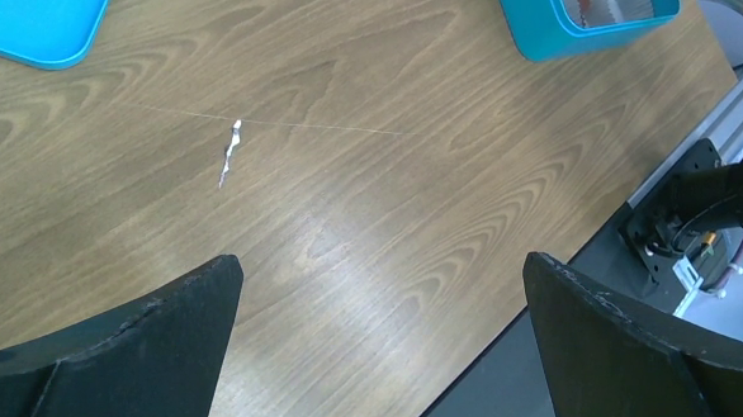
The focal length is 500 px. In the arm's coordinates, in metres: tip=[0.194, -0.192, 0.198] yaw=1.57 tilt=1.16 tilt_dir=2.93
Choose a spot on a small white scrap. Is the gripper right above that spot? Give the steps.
Small white scrap: pixel (230, 152)
Going straight down, the gripper lands at: (253, 296)
Offset right in the image ≈ -0.021 m
Offset up in the image ≈ 0.093 m
Image right, in the arm's axes = (cos(yaw), sin(yaw)) = (cos(1.57), sin(1.57)) = (0.001, 1.000)
Image up, in the arm's axes = (-sin(yaw), cos(yaw)) = (-1.000, 0.001)
Move = offset right × image right + offset up × image up = -0.021 × (0.001, 1.000) + 0.093 × (-1.000, 0.001) = (-0.093, -0.021) m
Target = tip + move = (0.194, -0.192) + (-0.093, -0.021) = (0.101, -0.213) m
Length of the move = √((-0.093)² + (-0.021)²) = 0.095 m
Lined up (within 0.02 m)? 0.095 ≥ 0.02, so no
